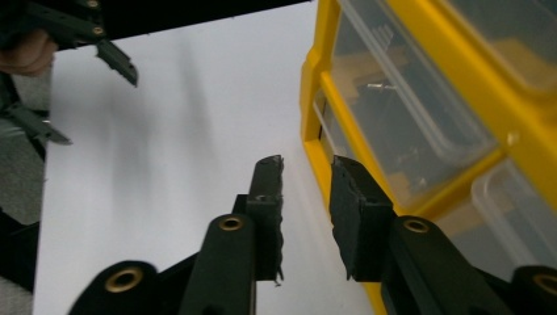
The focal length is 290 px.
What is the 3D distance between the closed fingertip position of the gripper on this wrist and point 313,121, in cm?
16.2

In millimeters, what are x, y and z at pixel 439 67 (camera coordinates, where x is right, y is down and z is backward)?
(56, -31, -98)

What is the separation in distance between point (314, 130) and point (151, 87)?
0.742ft

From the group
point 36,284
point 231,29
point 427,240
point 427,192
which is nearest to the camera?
point 427,240

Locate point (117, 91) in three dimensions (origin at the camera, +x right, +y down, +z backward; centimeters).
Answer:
(-20.7, -8.5, -36.6)

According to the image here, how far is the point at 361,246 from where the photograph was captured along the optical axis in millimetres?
78

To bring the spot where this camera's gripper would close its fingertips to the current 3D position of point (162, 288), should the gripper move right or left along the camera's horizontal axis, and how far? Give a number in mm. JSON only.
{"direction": "left", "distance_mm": 34}

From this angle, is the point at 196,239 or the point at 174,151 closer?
the point at 196,239

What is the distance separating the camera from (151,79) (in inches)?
14.74

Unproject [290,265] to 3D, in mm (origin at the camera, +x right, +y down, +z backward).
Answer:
(12, 100, -263)

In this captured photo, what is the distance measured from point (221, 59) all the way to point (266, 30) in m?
0.084

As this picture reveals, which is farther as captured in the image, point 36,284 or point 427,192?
point 36,284

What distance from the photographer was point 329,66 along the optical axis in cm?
20.6

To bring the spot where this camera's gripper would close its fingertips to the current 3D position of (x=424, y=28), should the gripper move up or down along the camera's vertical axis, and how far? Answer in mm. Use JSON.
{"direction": "up", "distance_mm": 52}

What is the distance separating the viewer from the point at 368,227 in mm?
76

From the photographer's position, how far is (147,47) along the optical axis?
402mm

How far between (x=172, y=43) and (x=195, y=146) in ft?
0.587

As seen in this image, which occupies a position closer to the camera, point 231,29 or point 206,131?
point 206,131

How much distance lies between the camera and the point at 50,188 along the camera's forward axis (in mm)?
301

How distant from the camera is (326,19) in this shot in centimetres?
17.4

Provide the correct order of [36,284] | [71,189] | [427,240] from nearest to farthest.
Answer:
[427,240]
[36,284]
[71,189]

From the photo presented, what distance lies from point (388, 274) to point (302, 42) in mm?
383

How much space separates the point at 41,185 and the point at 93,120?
0.853 meters

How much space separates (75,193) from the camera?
299 mm

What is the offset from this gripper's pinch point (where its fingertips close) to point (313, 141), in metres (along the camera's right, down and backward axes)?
(0.027, -0.023, -0.182)

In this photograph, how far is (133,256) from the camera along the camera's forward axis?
26.8 centimetres

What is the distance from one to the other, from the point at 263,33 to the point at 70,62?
0.891 feet
